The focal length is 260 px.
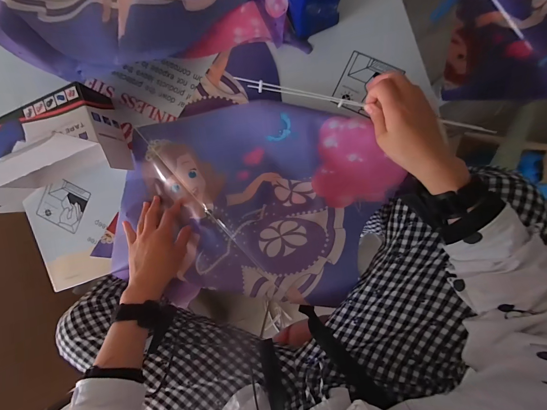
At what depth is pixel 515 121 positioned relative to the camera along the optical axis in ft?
2.44

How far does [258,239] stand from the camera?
0.47 metres

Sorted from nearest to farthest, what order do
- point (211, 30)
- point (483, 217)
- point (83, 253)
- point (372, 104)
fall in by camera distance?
point (483, 217)
point (372, 104)
point (211, 30)
point (83, 253)

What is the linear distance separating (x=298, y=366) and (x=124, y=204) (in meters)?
0.42

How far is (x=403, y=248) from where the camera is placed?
1.374 feet

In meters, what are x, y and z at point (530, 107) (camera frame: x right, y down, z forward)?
(0.732, -0.278, 0.743)

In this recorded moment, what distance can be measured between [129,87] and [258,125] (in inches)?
10.25

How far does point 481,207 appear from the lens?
0.31 metres

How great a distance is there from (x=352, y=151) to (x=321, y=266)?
0.21m

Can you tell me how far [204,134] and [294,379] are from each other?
426mm

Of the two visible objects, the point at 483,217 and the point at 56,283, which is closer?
the point at 483,217

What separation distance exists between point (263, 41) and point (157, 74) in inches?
8.03

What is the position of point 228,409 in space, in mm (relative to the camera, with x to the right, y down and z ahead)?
(-67, 308, 392)

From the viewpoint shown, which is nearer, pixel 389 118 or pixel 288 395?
pixel 389 118

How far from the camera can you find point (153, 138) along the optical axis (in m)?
0.48

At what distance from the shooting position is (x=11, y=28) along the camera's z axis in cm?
40.6

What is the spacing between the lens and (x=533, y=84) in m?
0.50

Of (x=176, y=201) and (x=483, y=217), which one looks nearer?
(x=483, y=217)

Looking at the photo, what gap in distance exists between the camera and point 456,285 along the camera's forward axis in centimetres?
32.7

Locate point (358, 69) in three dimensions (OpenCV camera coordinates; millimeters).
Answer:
(142, -227, 437)

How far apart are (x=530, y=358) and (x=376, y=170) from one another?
0.28 m

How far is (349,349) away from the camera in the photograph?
0.38 m

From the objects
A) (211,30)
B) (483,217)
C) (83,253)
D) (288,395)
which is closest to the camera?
(483,217)
